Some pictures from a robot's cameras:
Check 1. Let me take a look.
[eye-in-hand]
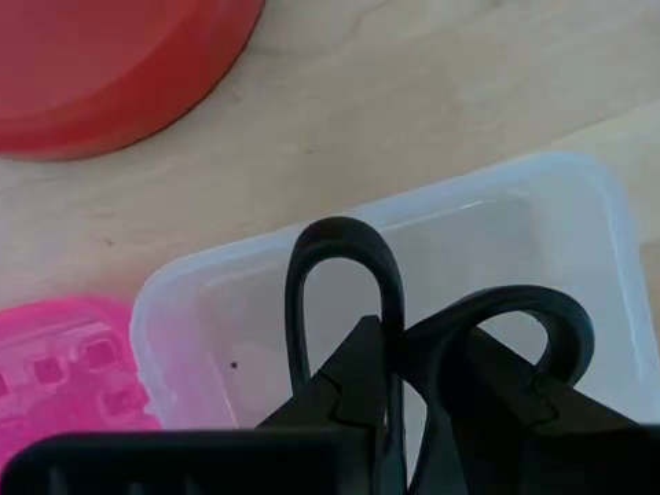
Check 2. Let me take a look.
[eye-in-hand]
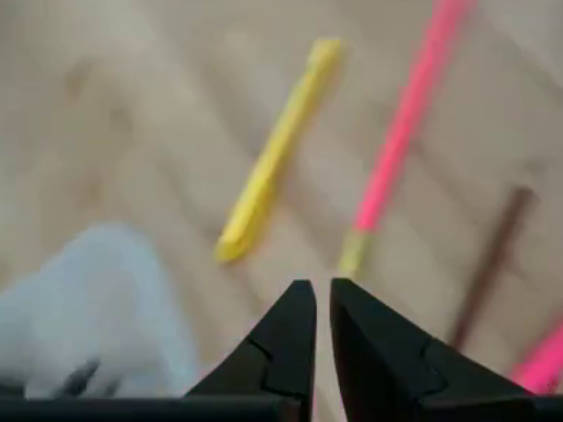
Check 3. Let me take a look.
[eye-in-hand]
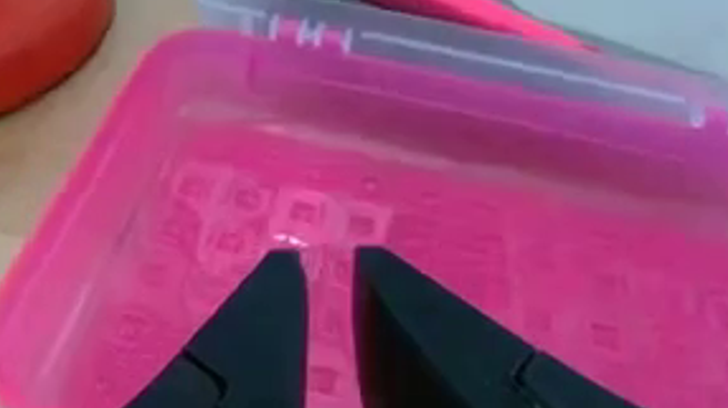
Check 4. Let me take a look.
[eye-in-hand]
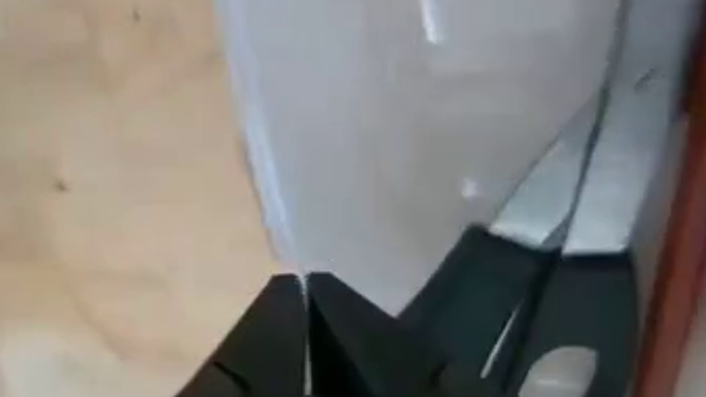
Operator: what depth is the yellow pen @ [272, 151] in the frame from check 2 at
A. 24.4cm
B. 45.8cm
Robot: A
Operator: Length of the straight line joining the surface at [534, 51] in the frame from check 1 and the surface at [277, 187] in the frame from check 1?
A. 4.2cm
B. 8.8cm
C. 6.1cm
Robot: B
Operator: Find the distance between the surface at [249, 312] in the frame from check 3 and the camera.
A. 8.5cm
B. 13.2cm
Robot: A
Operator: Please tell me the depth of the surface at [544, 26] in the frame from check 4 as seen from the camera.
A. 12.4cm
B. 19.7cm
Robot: A
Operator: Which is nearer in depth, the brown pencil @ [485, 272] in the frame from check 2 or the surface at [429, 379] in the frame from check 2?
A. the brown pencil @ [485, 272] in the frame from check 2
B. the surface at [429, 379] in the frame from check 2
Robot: B
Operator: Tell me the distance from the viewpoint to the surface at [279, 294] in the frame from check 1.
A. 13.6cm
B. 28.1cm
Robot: A
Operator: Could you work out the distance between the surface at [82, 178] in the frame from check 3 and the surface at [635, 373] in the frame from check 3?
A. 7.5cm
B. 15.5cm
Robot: B
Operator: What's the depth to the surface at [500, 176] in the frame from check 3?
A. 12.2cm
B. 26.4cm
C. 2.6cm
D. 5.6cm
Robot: B
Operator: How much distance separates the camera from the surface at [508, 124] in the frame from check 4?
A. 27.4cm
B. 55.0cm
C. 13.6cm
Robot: C
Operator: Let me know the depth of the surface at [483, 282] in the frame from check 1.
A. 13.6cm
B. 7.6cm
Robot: A
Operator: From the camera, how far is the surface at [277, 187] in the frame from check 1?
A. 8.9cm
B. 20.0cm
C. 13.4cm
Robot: C
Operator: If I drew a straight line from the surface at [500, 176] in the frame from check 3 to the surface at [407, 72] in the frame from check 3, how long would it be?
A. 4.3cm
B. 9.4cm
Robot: A
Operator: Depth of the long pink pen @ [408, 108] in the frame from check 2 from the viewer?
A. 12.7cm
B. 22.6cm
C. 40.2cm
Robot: B
